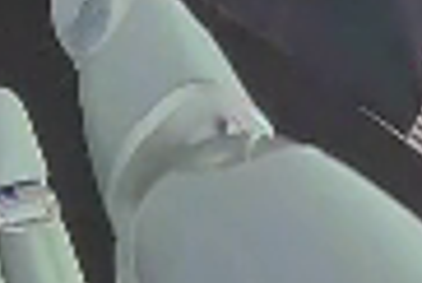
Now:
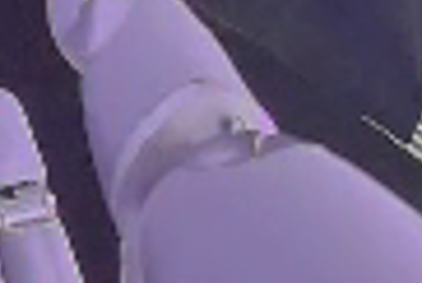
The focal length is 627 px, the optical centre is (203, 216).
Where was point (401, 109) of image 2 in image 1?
[399, 101]
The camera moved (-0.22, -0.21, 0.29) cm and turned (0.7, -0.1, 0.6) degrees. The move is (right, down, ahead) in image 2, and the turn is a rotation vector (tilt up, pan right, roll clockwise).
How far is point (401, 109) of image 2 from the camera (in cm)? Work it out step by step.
Same point in image 1: (399, 101)
Lens distortion: too large to triangulate
Depth by eye ≈ 129.4 cm
